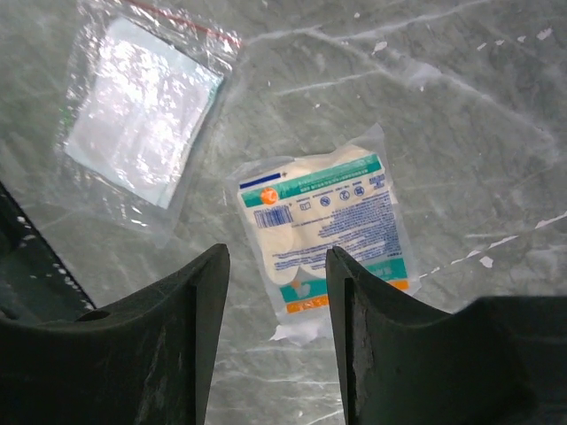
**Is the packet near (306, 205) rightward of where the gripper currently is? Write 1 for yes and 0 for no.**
1

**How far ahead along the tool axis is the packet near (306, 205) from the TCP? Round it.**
Close to 2 in.

